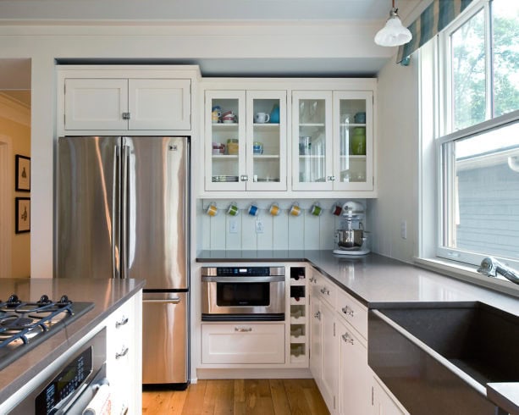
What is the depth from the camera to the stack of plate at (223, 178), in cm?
276.8
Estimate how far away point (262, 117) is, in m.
2.783
